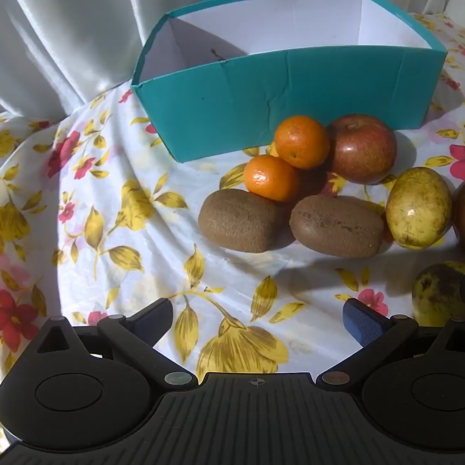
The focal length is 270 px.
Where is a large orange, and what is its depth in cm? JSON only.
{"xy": [300, 139], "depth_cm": 18.8}
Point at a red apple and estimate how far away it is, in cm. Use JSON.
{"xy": [363, 146], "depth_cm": 18.8}
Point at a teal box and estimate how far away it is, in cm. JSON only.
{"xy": [223, 71], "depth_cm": 17.5}
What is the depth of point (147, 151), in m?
0.288
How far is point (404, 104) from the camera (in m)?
0.212
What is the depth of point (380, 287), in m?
0.196
